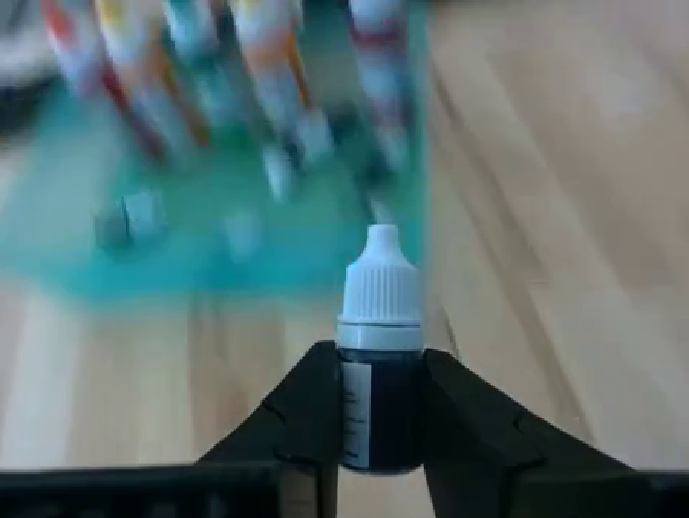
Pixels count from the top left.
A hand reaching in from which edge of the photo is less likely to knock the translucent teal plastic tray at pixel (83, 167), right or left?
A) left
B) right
B

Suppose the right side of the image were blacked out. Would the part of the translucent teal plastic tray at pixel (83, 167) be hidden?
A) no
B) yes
A

